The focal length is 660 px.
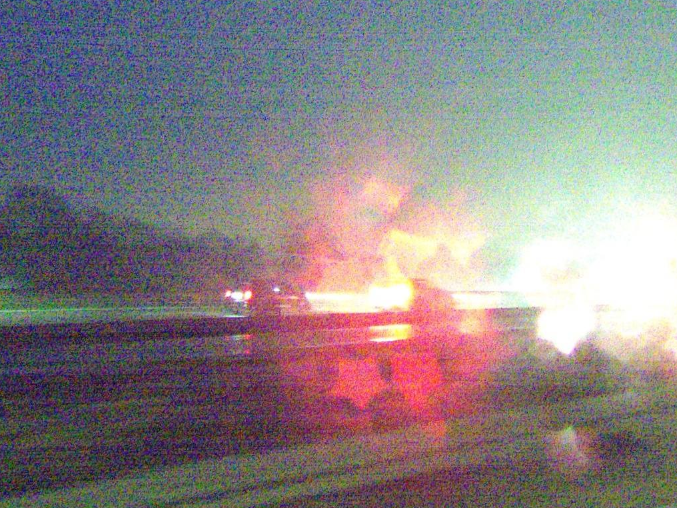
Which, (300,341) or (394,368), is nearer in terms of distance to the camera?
(394,368)

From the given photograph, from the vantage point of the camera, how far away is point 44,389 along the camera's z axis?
348 inches

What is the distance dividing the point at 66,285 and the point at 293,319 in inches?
773

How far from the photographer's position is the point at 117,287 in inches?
1226

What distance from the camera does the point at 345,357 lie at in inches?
464

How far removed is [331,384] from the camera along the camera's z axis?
9241 millimetres

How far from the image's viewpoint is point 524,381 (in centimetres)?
972

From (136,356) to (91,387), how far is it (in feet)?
8.74

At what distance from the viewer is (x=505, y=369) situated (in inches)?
435

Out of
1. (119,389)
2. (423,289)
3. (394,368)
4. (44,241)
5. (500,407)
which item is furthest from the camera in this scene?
(44,241)

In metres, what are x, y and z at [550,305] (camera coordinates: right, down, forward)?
(7.14, 1.66, 21.39)

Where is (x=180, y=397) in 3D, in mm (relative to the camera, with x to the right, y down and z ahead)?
(-1910, 1688, 8249)

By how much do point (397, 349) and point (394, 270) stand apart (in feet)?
48.9

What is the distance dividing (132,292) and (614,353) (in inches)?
939

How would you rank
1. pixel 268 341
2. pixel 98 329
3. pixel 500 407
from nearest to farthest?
pixel 500 407 → pixel 98 329 → pixel 268 341

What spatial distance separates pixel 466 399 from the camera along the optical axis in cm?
849

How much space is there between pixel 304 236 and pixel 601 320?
49.7 feet

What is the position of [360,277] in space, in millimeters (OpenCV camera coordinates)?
(942, 933, 27238)

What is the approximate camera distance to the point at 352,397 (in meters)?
8.40

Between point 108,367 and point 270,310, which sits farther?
point 270,310

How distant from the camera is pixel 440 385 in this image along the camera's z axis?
30.8 ft

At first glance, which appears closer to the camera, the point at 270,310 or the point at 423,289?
the point at 270,310

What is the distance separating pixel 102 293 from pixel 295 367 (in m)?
22.1
